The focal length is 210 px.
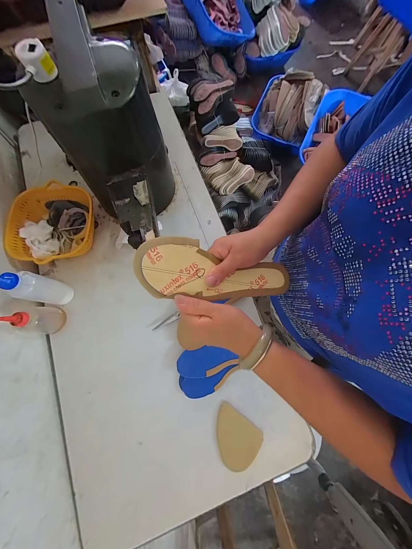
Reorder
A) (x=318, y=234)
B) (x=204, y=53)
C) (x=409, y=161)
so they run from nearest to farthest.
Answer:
(x=409, y=161) < (x=318, y=234) < (x=204, y=53)

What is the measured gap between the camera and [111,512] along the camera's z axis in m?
0.473

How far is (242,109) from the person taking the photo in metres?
1.679

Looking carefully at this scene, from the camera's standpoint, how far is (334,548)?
110.7 centimetres

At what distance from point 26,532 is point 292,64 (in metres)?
2.984

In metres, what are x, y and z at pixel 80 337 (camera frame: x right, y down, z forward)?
(-0.321, 0.158, 0.558)

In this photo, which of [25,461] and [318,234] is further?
[25,461]

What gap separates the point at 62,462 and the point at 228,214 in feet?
4.065

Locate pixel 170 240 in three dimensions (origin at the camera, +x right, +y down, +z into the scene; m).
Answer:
(-0.047, -0.047, 0.284)

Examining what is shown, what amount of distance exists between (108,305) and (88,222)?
23.5cm

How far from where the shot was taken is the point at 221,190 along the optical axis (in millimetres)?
1252

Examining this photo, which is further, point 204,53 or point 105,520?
point 204,53

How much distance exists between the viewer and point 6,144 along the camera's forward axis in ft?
2.224

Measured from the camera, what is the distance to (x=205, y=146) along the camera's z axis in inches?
46.63

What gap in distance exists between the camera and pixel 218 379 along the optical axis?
51.4 centimetres

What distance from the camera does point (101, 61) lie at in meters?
0.337

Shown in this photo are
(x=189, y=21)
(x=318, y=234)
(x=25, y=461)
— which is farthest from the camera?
(x=189, y=21)

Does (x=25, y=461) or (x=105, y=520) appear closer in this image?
(x=25, y=461)

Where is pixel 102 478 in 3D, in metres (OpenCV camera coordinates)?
(-0.222, 0.437, 0.484)

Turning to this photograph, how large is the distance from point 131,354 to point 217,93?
4.359 feet

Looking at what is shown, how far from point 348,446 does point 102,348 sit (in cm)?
52.5

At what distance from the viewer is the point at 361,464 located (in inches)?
9.69

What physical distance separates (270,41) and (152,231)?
81.62 inches
